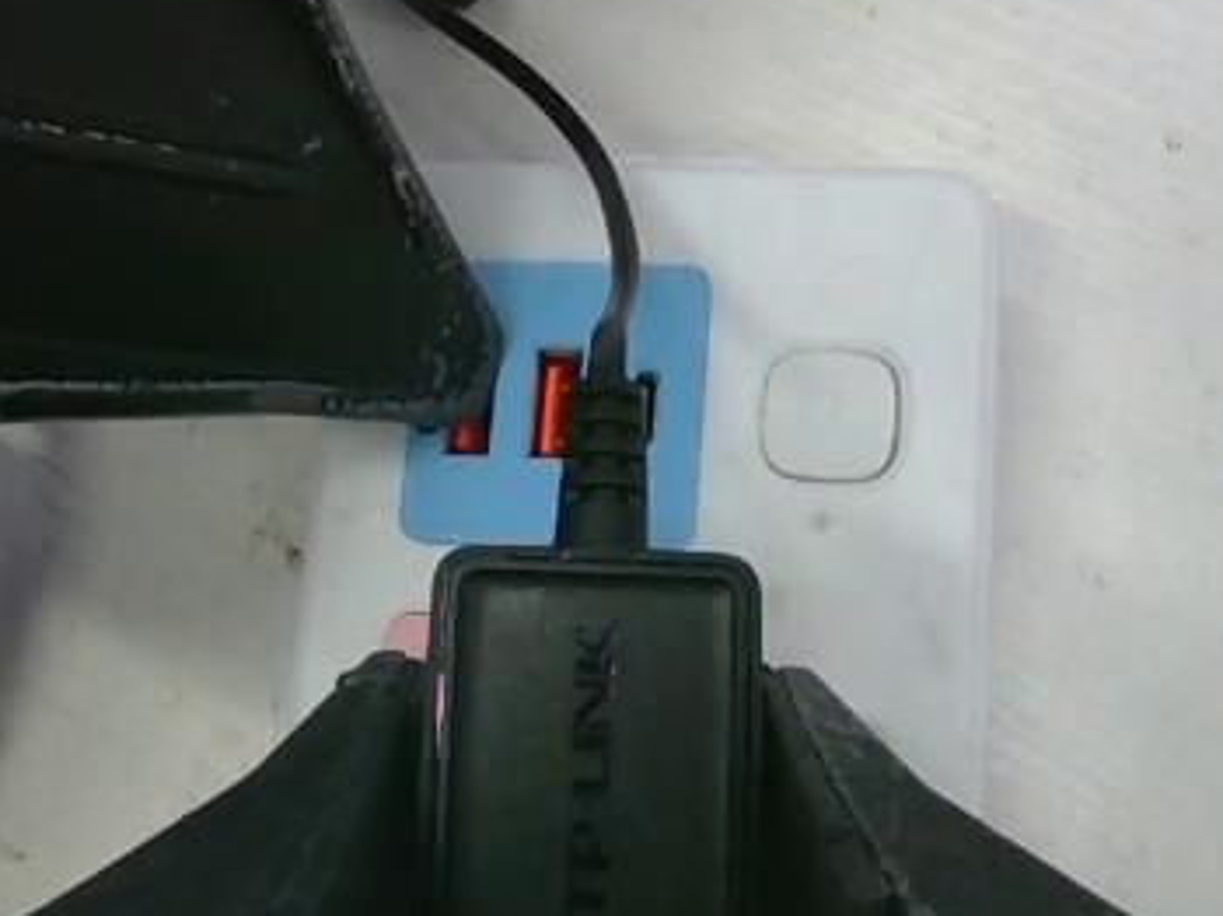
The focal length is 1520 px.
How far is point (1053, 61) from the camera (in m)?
0.207
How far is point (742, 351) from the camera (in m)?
0.170
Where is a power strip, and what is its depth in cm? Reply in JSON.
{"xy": [819, 298], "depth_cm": 17.0}
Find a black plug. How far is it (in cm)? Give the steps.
Pixel: (592, 725)
Endpoints: (424, 775), (752, 784)
Size in pixels = √((752 - 424)² + (784 - 775)²) = 328 px
Physical size ≈ 2.6 cm
Distance from the camera = focal length × physical size / size in pixels = 1520 × 2.6 / 328 = 12.0 cm
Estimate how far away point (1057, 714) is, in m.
0.188
